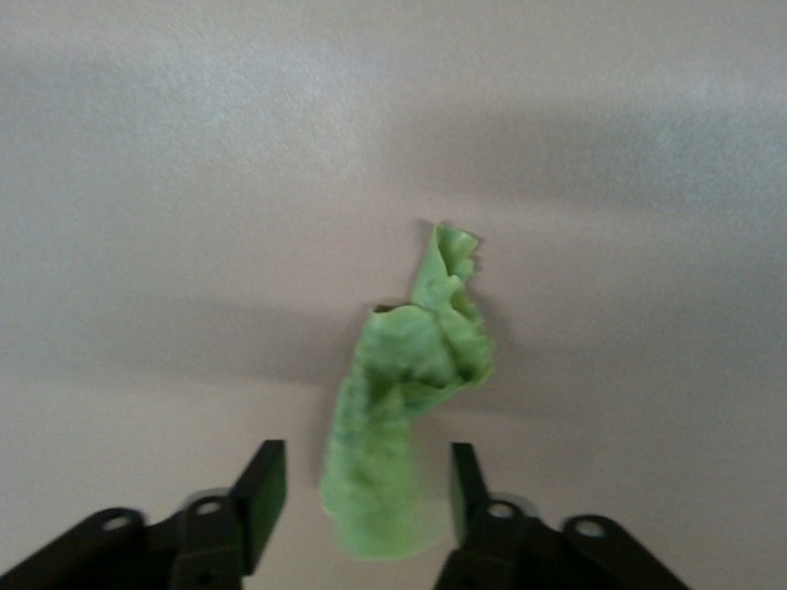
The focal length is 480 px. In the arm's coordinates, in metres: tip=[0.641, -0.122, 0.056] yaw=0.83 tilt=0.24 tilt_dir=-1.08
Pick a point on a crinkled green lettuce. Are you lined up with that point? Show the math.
Crinkled green lettuce: pixel (422, 350)
Spot straight below the gripper: (379, 422)
Offset right in the picture ≈ 0.018 m
Offset up in the picture ≈ 0.032 m
Picture right, in the arm's axes = (cos(yaw), sin(yaw)) = (cos(0.83), sin(0.83)) = (0.675, 0.738)
Picture up, in the arm's axes = (-sin(yaw), cos(yaw)) = (-0.738, 0.675)
Move = offset right × picture right + offset up × picture up = 0.018 × (0.675, 0.738) + 0.032 × (-0.738, 0.675) = (-0.011, 0.035) m
New position = tip + move = (0.641, -0.122) + (-0.011, 0.035) = (0.630, -0.087) m
Distance to move = √((-0.011)² + 0.035²) = 0.037 m
Lined up (within 0.02 m)? 0.037 ≥ 0.02, so no
